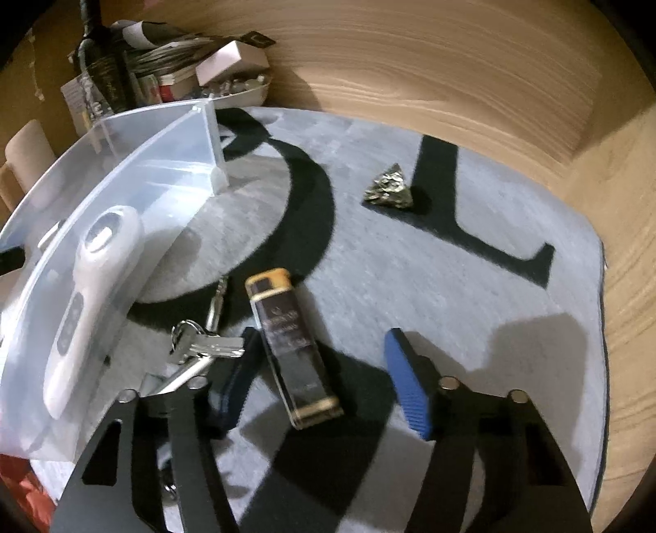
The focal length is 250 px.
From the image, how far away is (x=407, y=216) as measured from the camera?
0.17 metres

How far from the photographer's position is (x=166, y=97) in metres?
0.23

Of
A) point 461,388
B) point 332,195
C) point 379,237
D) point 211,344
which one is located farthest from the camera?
point 332,195

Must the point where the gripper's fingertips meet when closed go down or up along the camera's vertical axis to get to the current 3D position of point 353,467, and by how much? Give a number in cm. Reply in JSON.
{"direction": "down", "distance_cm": 5.0}

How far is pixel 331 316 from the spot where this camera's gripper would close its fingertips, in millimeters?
14

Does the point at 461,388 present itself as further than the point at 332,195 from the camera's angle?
No

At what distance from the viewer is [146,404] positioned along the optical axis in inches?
2.41

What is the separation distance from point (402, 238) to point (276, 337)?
10.2 centimetres

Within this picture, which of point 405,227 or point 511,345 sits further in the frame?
point 405,227

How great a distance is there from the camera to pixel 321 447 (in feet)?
0.31

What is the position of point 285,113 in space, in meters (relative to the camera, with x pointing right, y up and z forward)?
(-0.041, 0.187, 0.255)

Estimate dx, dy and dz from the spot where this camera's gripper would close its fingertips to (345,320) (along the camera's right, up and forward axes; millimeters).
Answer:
(11, 12, 0)

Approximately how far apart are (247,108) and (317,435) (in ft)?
1.06

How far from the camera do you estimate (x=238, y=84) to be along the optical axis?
0.764 feet

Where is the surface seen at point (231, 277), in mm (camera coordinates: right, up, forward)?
(-52, -3, 142)

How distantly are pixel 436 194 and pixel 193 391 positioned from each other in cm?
20.6

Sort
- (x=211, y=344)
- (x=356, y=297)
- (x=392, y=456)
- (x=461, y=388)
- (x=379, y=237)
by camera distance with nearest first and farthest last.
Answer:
(x=461, y=388) < (x=392, y=456) < (x=211, y=344) < (x=356, y=297) < (x=379, y=237)

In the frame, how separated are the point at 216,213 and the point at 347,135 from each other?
153mm

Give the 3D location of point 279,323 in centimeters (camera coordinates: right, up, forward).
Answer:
(-2.0, -2.4, 11.8)

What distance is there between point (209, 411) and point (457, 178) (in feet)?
0.80

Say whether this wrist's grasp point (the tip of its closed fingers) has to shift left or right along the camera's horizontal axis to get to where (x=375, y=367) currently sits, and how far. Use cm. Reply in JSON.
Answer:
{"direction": "right", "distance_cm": 2.5}

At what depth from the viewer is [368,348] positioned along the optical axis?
0.395ft

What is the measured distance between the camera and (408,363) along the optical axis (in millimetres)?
85

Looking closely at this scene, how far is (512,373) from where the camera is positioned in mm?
107

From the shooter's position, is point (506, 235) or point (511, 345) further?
point (506, 235)

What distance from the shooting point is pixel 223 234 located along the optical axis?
16.0cm

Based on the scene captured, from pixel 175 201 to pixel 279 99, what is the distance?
10.39 inches
